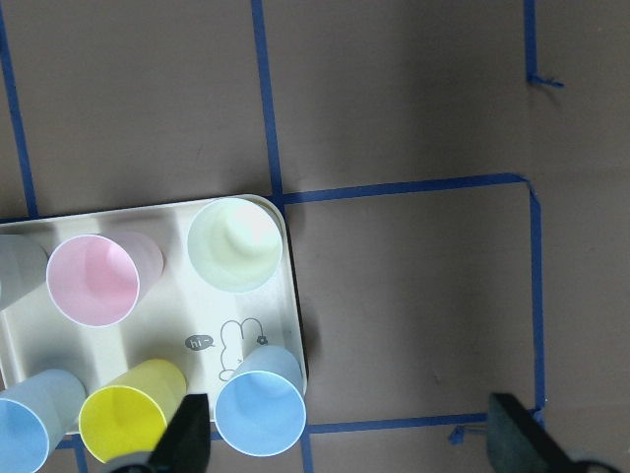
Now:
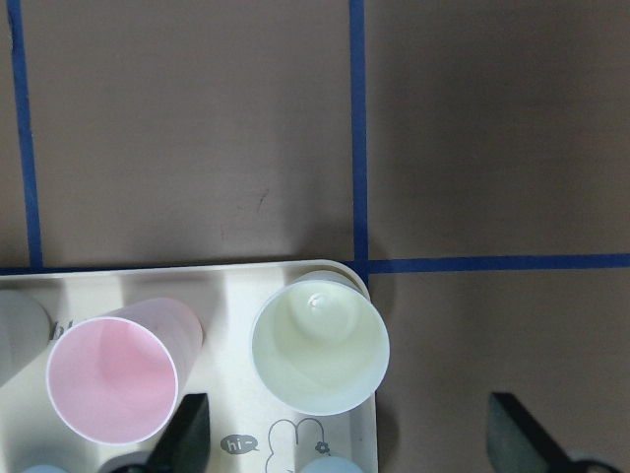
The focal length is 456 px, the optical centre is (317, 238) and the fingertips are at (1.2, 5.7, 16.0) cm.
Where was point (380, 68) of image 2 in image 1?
[278, 46]
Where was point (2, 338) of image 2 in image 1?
[14, 266]
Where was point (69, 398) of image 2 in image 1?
[65, 298]
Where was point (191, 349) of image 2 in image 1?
[151, 264]
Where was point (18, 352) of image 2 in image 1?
[26, 278]
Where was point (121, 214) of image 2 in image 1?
[94, 170]
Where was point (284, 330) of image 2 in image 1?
[220, 245]
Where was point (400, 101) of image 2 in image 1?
[295, 71]
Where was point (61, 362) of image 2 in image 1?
[58, 270]
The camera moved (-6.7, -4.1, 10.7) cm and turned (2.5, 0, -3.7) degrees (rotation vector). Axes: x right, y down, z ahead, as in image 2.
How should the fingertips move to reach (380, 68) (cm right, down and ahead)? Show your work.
In image 1: (278, 46)
Lens distortion: small
With the camera's turn undone = (278, 46) rotated by (-2.5, 0, 3.7) degrees = (290, 67)
Disparity in x = 290 - 380 = -90 px
Pixels from centre = 290 - 317 = -27 px
Depth = (focal length × move right - pixels from centre × move ahead) / disparity = (456 × (-6.7) - (-27) × 10.7) / (-90) = (-3055.2 - (-288.9)) / (-90) = -2766.3 / (-90) = 30.7 cm
Right of the camera = (x - centre x) × depth / focal length = (380 - 317) × 30.7 / 456 = 4.2 cm
Down from the camera = (y - centre y) × depth / focal length = (68 - 238) × 30.7 / 456 = -11.4 cm
From the fingertips = (right, down, depth) - fingertips = (4.2, -11.4, 30.7) - (1.2, 5.7, 16.0) = (3.0, -17.1, 14.7) cm
If I closed now, would that point be between the fingertips? no
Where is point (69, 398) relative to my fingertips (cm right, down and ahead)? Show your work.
In image 1: (65, 298)
Lens distortion: small
With the camera's turn undone = (65, 298) rotated by (-2.5, 0, 3.7) degrees = (59, 302)
Disparity in y = 302 - 398 = -96 px
Pixels from centre = 302 - 238 = 64 px
Depth = (focal length × move down - pixels from centre × move ahead) / disparity = (456 × (-4.1) - 64 × 10.7) / (-96) = (-1869.6 - 684.8) / (-96) = -2554.4 / (-96) = 26.6 cm
Right of the camera = (x - centre x) × depth / focal length = (69 - 317) × 26.6 / 456 = -14.5 cm
Down from the camera = (y - centre y) × depth / focal length = (398 - 238) × 26.6 / 456 = 9.3 cm
From the fingertips = (right, down, depth) - fingertips = (-14.5, 9.3, 26.6) - (1.2, 5.7, 16.0) = (-15.7, 3.6, 10.6) cm
If I closed now, would that point be between the fingertips? no
